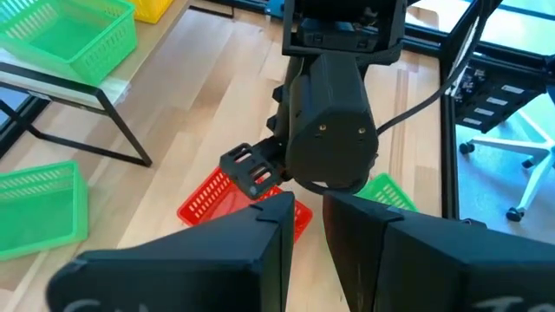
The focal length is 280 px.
[request] The spot at pixel <78, 233> is how far from the camera, in mm?
[reply] Its depth is about 371mm.
[request] Say how much deeper the spot at pixel <25, 214> sits than the spot at pixel <358, 280>. Answer in mm.
[reply] The spot at pixel <25, 214> is 332mm farther back.
[request] distance camera the spot at pixel <303, 127>
Answer in mm.
[reply] Roughly 172mm.
